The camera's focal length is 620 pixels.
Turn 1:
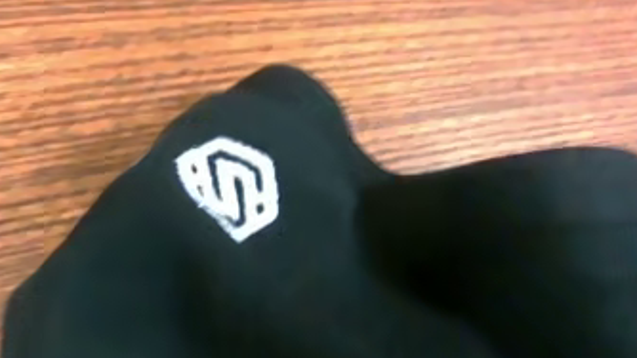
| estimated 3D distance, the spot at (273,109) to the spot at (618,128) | 4.3 inches |
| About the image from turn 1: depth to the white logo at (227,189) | 4.6 inches |
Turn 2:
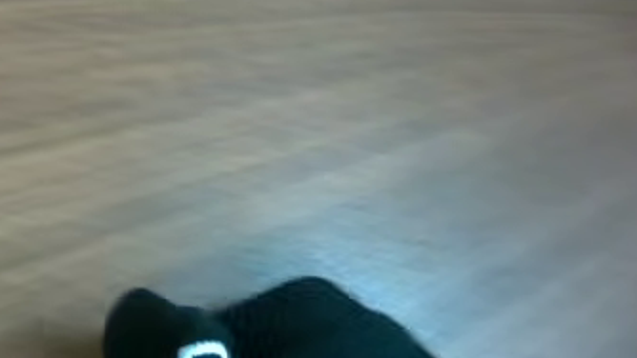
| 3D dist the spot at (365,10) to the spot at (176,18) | 3.3 inches |
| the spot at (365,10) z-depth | 9.7 inches |
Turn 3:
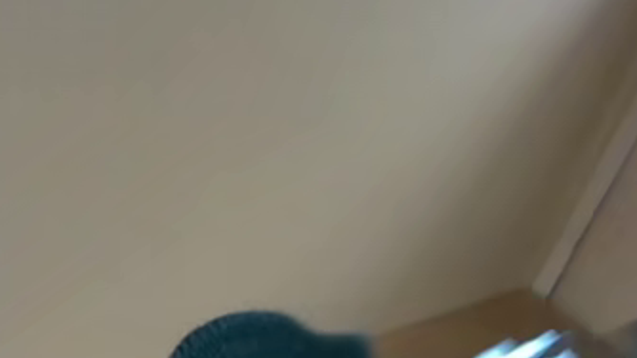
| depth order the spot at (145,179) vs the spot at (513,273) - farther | the spot at (513,273) |
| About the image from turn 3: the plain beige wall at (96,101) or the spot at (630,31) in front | the plain beige wall at (96,101) |
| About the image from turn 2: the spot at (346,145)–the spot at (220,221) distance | 2.3 inches |
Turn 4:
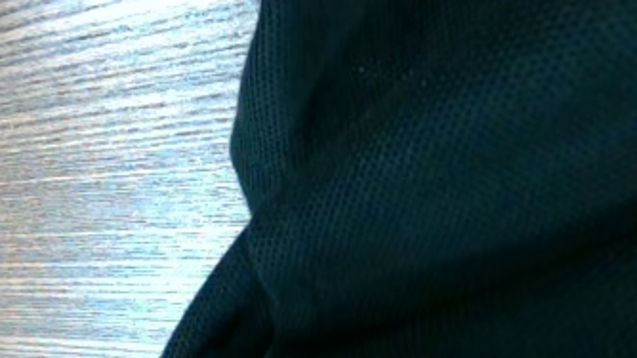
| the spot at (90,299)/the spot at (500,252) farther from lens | the spot at (90,299) |
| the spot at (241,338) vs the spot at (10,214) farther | the spot at (10,214) |
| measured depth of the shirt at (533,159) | 3.7 inches |
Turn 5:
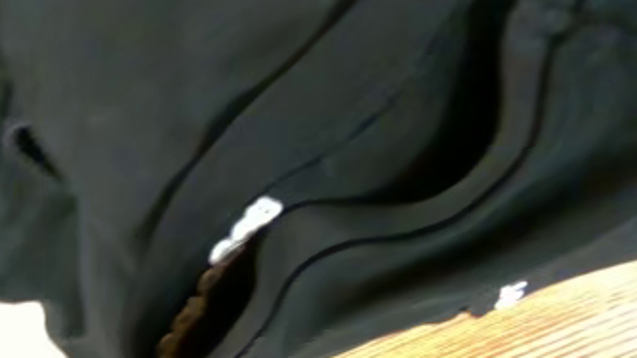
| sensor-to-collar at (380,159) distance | 6.8 inches |
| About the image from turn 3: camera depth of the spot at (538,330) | 40.1 inches |
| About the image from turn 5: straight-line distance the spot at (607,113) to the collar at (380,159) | 2.5 inches |
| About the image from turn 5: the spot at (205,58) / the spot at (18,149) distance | 2.1 inches |
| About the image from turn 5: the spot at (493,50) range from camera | 6.8 inches |
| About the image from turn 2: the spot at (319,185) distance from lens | 7.6 inches |
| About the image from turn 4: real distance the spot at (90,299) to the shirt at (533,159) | 4.5 inches |
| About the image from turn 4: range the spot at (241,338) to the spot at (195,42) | 2.1 inches |
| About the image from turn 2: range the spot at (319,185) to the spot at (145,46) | 2.6 inches |
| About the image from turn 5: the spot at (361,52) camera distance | 6.3 inches |
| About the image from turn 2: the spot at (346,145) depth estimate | 8.2 inches |
